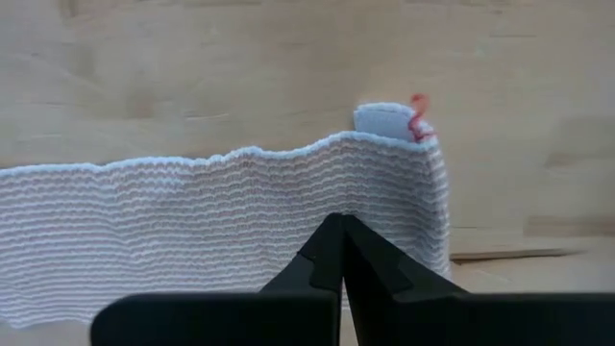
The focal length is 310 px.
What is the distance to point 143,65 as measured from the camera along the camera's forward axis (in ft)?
0.29

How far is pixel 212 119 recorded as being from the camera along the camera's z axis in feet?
0.31

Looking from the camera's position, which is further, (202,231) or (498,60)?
(202,231)

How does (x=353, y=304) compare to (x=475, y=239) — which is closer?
(x=353, y=304)

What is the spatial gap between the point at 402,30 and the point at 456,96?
2.5 centimetres

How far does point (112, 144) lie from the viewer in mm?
99

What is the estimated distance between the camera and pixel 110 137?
0.322ft

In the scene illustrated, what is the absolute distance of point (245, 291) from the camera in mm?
122

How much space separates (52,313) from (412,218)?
152mm

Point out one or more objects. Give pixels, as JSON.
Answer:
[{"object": "red thread", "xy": [414, 113]}]

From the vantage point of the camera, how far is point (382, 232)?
0.344 ft

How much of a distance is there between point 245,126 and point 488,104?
0.240ft

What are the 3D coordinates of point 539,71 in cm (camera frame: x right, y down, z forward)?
(6.4, -2.9, 8.7)

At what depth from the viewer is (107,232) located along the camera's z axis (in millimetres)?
113

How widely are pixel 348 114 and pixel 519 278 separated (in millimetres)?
93

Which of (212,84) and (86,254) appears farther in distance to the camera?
(86,254)

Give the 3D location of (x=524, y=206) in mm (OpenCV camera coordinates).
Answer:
(73, 11, 105)

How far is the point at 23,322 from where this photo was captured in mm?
133
